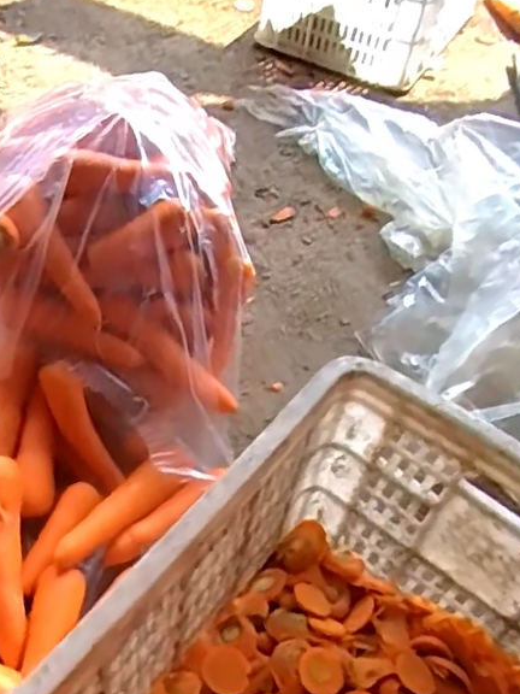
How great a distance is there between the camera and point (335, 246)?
1102 millimetres

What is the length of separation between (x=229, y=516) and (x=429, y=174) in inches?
28.76

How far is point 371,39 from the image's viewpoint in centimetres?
135.7

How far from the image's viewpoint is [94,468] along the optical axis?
2.585 feet

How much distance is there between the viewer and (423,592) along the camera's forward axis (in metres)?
0.708

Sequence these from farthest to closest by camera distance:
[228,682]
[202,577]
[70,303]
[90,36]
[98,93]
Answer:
[90,36] → [98,93] → [70,303] → [228,682] → [202,577]

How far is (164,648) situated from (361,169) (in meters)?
0.843

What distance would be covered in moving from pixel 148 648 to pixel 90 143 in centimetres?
50.5

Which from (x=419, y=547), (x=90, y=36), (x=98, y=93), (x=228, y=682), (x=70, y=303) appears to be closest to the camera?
(x=228, y=682)

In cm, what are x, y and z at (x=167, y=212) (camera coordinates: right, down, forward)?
(-9.7, -14.0, 76.7)

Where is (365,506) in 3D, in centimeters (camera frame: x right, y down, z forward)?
(9.5, 14.6, 68.9)

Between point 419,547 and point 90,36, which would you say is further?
point 90,36

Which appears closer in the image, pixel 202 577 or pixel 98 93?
pixel 202 577

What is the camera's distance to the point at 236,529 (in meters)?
0.552

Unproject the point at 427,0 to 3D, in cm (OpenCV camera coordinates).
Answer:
(28.5, -59.1, 128.0)

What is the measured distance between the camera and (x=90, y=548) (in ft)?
2.304

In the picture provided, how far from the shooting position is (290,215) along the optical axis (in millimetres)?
1135

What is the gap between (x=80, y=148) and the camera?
29.98 inches

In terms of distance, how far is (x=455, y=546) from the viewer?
2.102 ft

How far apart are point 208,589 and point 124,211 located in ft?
1.331

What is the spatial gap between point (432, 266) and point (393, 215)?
18.6 centimetres

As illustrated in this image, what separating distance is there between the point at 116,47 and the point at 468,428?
112.7 cm

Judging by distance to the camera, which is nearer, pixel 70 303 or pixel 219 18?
pixel 70 303
